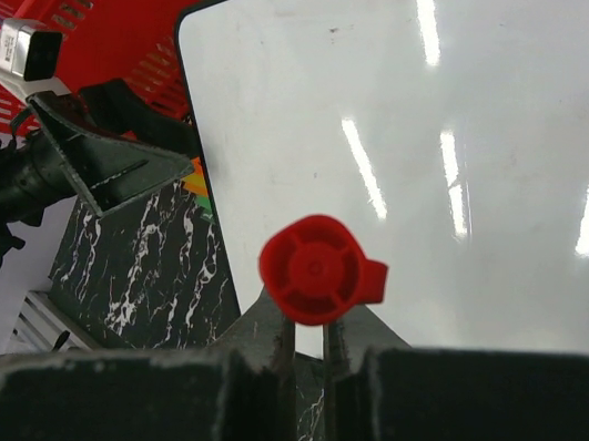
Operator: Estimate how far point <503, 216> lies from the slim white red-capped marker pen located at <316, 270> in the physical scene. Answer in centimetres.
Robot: 19.4 centimetres
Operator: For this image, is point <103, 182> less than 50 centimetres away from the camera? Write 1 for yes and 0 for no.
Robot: 1
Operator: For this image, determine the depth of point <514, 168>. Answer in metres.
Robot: 0.218 metres
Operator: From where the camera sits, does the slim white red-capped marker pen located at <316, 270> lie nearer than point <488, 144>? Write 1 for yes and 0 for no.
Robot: 1
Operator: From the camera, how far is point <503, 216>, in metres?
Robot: 0.230 metres
